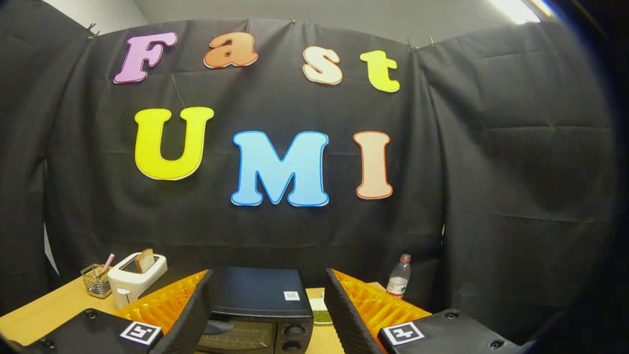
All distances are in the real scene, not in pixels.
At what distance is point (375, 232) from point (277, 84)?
76.1 cm

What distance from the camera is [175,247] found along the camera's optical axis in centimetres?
67.3

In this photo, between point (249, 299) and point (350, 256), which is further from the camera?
point (350, 256)

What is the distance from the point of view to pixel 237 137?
0.757m

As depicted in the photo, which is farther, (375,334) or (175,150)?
(175,150)

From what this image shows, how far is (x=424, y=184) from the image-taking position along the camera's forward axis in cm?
90.0

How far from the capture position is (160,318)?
0.065m

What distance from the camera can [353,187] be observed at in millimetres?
864

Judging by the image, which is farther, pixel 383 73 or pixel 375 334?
pixel 383 73

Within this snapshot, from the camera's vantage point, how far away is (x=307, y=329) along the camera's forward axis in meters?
0.323

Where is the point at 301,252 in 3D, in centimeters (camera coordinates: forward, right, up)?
(80.3, -3.9, -31.3)

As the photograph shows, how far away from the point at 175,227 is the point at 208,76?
25.78 inches

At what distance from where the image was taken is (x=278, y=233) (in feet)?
2.566

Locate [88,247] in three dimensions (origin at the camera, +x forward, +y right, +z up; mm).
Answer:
(540, -888, -337)

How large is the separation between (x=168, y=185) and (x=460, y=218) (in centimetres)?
112.1

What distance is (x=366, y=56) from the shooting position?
0.913 metres

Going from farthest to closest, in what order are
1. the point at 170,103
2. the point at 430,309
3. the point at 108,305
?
the point at 430,309, the point at 170,103, the point at 108,305

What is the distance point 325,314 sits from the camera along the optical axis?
568 mm

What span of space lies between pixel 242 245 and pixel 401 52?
126.8cm

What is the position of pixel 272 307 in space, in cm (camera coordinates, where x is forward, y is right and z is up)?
(35.1, -6.5, -27.2)

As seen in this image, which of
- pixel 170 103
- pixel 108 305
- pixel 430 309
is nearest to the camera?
pixel 108 305

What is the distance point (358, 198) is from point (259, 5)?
4.355ft

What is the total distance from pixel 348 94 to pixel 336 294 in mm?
902
